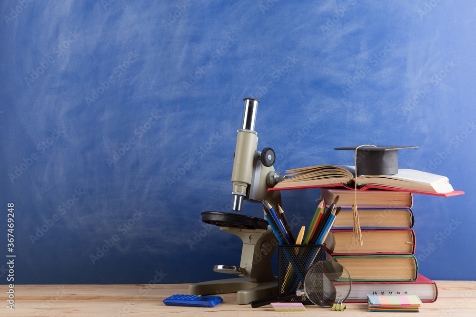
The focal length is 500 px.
Depth reading at the graduation cap tassel? I need it in centimetres. Number only.
Answer: 76.9
Depth reading at the spot at column 170, row 175? I need it in centimetres. Number only.
Answer: 98.6
Depth reading at the graduation cap? I need it in centimetres. Number only.
Answer: 78.1
